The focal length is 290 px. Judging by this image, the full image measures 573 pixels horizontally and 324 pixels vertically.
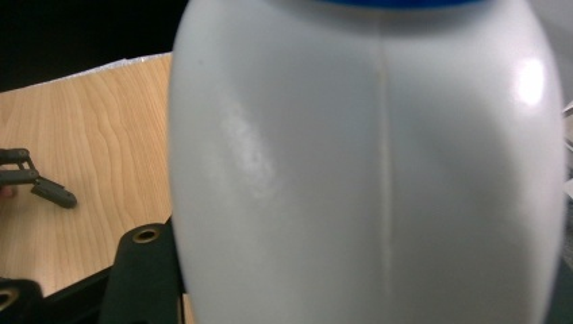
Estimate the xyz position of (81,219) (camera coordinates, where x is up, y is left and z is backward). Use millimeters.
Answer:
(-60, 212, -303)

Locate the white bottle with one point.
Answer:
(365,168)

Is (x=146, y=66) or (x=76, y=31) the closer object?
(x=146, y=66)

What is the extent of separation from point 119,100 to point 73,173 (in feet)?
0.404

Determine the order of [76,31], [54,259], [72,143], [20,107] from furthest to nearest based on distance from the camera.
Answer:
[76,31] → [20,107] → [72,143] → [54,259]

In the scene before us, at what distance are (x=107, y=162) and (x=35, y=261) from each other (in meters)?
0.119

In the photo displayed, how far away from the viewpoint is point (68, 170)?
0.338 m

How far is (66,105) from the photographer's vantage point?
0.400 metres

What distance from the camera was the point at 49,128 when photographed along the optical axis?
0.375m

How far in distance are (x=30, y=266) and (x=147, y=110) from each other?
216 mm

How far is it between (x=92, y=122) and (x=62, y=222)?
14.3cm

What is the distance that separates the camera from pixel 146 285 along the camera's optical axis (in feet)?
0.201

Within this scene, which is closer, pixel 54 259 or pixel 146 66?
pixel 54 259

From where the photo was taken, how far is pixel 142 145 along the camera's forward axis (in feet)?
1.191

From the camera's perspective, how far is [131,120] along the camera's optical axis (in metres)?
0.386

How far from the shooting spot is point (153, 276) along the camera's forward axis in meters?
0.064

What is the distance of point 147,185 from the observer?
1.079ft

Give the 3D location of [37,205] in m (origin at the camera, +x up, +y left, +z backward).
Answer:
(-0.047, 0.265, -0.311)
